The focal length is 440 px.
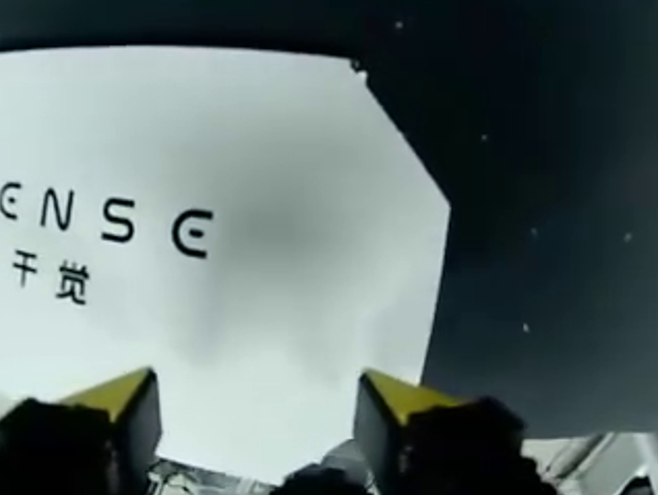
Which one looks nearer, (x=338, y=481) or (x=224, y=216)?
(x=224, y=216)

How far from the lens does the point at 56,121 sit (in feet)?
0.444

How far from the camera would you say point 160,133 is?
0.135 meters

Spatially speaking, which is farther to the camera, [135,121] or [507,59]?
[507,59]

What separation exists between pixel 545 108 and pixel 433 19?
0.201 ft

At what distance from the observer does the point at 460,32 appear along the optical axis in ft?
0.502

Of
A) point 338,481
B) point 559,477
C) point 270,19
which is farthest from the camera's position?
point 559,477

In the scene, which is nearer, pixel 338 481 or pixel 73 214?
pixel 73 214

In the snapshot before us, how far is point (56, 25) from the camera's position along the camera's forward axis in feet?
0.513

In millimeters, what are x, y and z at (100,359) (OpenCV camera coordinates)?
(-85, 44, 144)

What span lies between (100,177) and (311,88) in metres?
0.081

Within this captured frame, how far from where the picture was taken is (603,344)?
0.223 m

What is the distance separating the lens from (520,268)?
20.0cm

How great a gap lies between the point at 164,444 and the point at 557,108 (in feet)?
0.701

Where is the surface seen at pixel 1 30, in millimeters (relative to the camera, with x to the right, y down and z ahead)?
(-167, -112, 156)

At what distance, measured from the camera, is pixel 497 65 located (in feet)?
0.519

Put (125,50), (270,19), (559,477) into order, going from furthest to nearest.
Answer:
(559,477)
(270,19)
(125,50)

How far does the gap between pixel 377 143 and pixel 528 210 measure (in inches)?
3.74

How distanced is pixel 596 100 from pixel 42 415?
0.222 metres

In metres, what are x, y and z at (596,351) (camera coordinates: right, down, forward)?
(0.167, 0.066, 0.225)

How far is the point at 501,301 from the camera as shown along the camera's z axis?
210 millimetres

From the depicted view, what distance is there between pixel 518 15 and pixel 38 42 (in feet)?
0.730

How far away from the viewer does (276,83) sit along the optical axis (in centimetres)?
13.3
